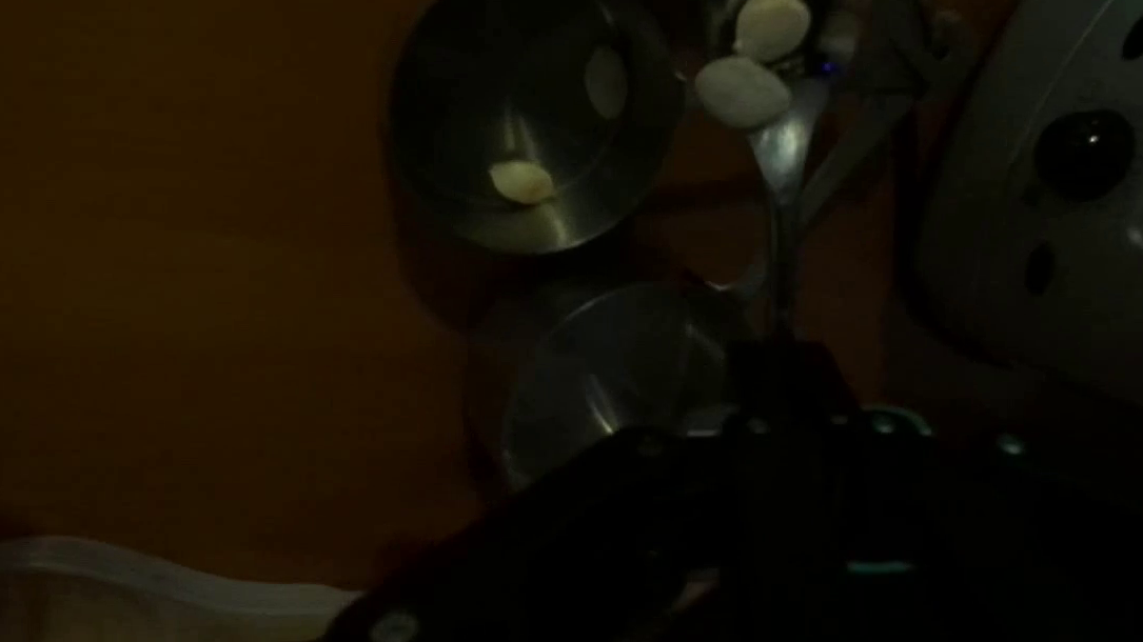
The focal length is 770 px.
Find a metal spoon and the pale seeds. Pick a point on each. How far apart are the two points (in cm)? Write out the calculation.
Metal spoon: pixel (784, 151), depth ≈ 14.4 cm
Pale seeds: pixel (744, 93), depth ≈ 13.8 cm
Offset in the image plane ≈ 1.2 cm
Depth offset = 14.4 − 13.8 = 0.6 cm
Distance = √(offset in the image plane² + depth offset²) = √(1.2² + 0.6²) = 1.3 cm
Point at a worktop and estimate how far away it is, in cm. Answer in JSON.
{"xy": [225, 225], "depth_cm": 20.5}
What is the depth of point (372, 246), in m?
0.222
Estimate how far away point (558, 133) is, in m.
0.221
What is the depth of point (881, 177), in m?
0.270
